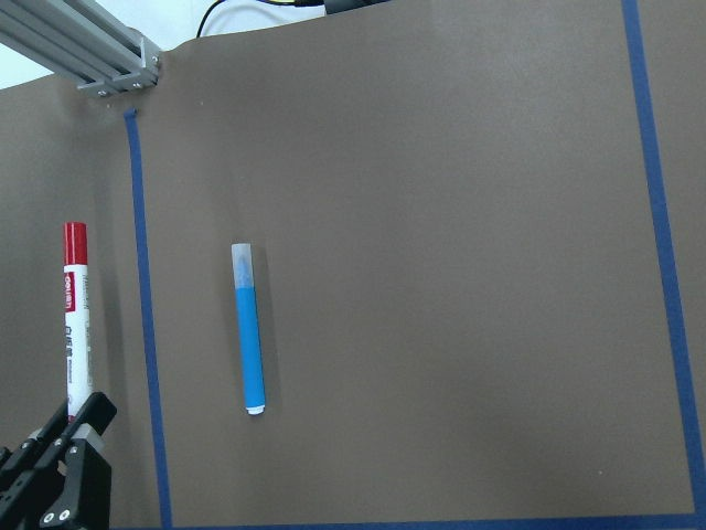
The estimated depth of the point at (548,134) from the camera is 15 inches.
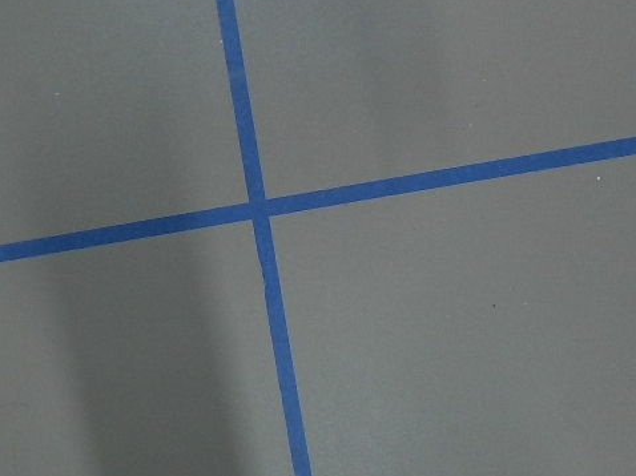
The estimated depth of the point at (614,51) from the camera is 14 inches.
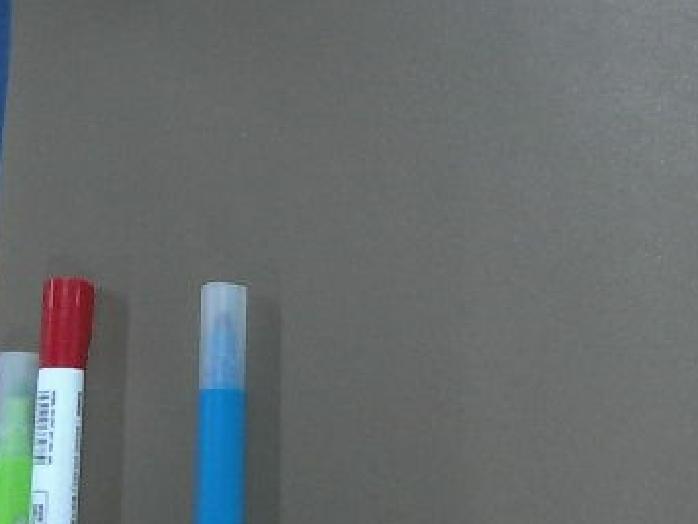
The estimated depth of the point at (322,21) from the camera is 14 inches.
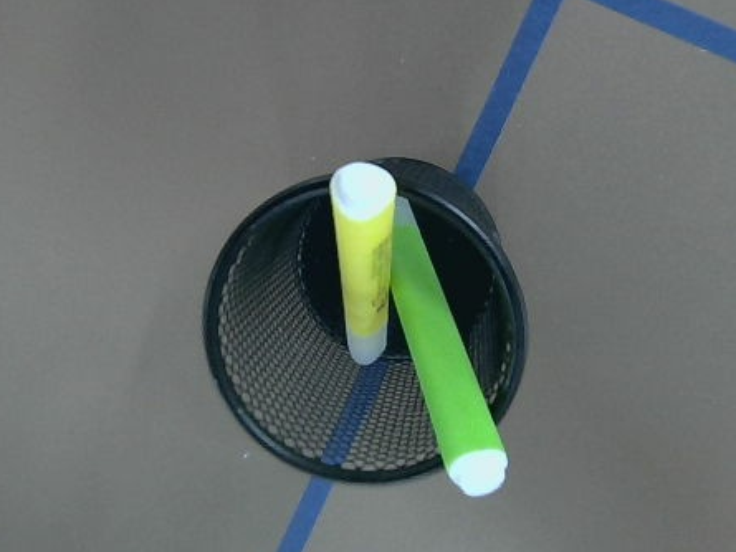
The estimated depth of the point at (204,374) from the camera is 13 inches.
